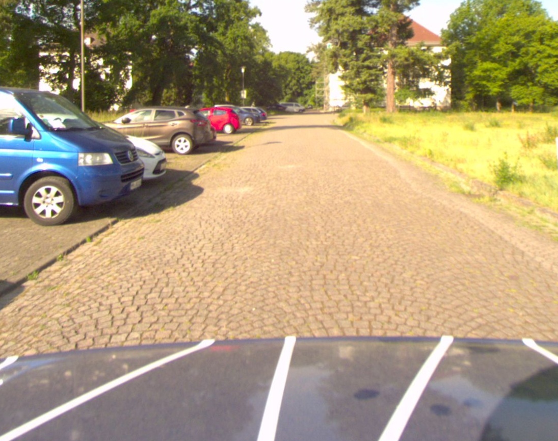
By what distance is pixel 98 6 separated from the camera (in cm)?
4176

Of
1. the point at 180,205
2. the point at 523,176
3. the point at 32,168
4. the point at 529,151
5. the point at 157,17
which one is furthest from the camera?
the point at 157,17

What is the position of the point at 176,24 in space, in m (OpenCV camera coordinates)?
(-11.37, -21.08, 47.85)

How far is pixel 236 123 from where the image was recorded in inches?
990

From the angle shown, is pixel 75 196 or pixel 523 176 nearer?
pixel 75 196

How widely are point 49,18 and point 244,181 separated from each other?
40.2 m

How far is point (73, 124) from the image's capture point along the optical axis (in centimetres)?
773

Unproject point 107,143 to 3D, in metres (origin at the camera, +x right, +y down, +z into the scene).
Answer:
(-2.69, -1.20, 7.30)

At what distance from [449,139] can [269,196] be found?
12.5m

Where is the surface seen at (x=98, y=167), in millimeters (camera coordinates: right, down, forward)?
(-2553, -752, 6678)

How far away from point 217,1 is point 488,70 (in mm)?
31795

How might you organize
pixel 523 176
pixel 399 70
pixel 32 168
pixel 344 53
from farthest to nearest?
pixel 344 53 → pixel 399 70 → pixel 523 176 → pixel 32 168

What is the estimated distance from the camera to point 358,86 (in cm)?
4493

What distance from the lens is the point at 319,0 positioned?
47067mm

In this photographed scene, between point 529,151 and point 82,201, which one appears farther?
point 529,151

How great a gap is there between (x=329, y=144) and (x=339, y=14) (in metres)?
30.2

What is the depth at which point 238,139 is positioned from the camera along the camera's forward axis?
21.8 meters

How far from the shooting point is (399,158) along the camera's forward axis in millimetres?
14586

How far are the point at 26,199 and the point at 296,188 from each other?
15.6 feet

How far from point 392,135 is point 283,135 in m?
5.93

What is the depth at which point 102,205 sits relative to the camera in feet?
21.7

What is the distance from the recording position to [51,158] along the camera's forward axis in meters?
6.32

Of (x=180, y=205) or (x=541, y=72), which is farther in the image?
(x=541, y=72)
